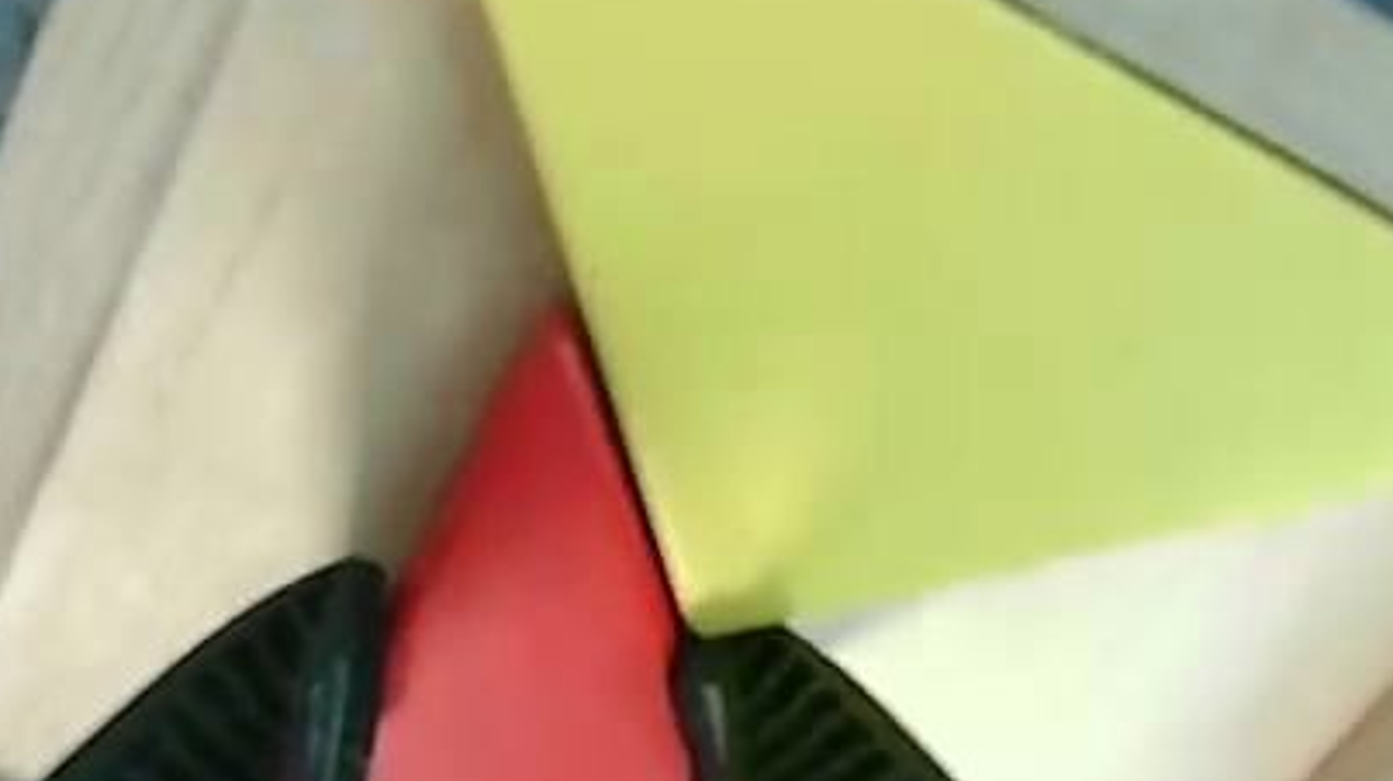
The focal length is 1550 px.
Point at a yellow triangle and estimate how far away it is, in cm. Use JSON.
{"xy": [945, 309], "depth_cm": 10.1}
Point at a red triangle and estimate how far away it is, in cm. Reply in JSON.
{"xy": [530, 679], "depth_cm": 11.5}
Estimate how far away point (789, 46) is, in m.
0.094
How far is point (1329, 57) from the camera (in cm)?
9.1
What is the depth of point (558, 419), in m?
0.107
